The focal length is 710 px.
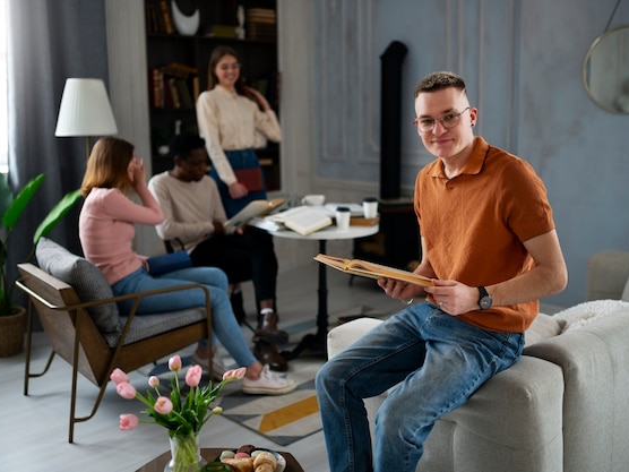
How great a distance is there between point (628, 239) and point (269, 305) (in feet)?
7.21

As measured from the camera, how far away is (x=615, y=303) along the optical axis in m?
2.60

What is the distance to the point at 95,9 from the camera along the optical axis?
443cm

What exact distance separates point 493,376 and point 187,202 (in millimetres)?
2497

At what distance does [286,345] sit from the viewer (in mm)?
4018

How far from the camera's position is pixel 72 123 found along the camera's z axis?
3981mm

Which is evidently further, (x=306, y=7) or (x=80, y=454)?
(x=306, y=7)

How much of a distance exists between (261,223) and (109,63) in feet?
5.76

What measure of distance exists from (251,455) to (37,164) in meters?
3.12

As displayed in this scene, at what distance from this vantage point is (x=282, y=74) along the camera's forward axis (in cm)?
575

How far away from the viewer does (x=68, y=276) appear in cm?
283

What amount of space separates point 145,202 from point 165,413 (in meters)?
1.95

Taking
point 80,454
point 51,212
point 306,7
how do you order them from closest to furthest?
1. point 80,454
2. point 51,212
3. point 306,7

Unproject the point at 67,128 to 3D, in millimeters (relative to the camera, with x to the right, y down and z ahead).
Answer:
(-1392, -605, 3977)

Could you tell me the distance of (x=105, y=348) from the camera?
2941mm

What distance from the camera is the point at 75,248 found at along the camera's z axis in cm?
445

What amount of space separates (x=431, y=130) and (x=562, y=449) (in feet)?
3.12

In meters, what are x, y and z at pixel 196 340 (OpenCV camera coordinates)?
(-0.54, 0.48, 3.24)

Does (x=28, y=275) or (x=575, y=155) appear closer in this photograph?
(x=28, y=275)

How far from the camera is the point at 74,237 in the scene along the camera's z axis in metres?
4.44

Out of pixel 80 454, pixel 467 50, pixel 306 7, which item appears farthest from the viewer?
pixel 306 7

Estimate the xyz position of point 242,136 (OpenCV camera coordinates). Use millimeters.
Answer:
(-463, -641, 4558)
